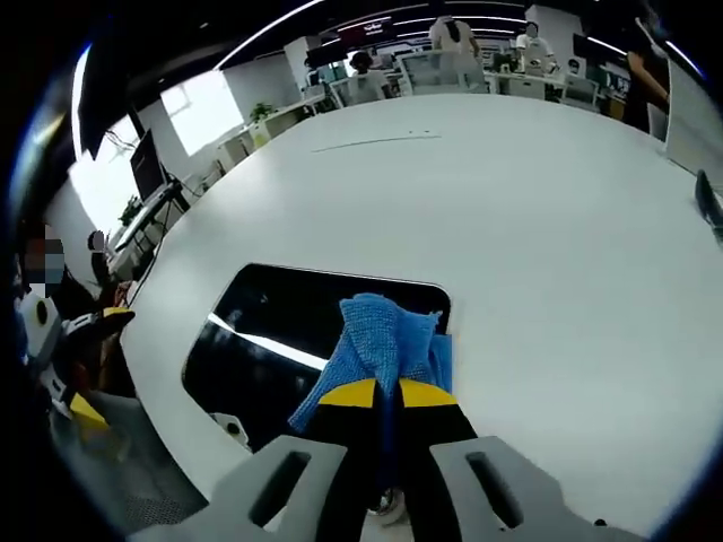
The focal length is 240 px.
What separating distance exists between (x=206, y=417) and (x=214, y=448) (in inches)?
1.23

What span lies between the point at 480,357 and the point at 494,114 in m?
0.61

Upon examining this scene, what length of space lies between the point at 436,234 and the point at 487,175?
13.4 centimetres

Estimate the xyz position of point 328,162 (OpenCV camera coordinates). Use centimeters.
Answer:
(-8.8, -21.6, 41.6)

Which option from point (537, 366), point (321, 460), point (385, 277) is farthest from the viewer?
point (385, 277)

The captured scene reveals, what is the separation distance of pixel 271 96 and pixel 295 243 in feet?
17.77

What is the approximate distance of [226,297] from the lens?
0.23 meters

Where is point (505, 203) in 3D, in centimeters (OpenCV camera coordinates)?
(13.9, -7.5, 21.6)

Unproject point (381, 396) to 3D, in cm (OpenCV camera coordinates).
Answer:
(0.3, 5.5, 9.7)

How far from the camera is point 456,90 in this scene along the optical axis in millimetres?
1280

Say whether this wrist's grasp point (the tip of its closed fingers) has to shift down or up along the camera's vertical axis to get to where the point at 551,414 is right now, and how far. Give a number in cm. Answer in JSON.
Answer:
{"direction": "down", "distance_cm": 2.8}

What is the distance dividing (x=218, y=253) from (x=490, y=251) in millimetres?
354

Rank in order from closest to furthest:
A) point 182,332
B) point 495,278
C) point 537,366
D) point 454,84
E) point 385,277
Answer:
point 537,366
point 495,278
point 385,277
point 182,332
point 454,84

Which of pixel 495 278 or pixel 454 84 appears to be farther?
pixel 454 84

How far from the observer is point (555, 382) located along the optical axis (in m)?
0.10

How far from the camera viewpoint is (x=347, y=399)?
0.282 ft

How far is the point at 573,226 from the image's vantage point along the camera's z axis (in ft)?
0.57

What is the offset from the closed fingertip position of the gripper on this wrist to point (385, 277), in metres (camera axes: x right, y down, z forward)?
(-0.002, -0.053, 0.063)

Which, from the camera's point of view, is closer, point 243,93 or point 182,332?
point 182,332

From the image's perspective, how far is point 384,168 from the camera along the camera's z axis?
0.33 m

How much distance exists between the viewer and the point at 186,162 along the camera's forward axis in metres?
3.01

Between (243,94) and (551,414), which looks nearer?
(551,414)

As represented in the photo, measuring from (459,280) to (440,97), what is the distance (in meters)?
0.85

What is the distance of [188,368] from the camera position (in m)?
0.17

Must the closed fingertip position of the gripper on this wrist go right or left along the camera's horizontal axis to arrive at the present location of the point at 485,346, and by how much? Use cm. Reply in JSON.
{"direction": "right", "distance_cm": 5.9}

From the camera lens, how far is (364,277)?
0.19 metres

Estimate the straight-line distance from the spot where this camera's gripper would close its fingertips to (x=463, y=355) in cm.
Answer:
4.5
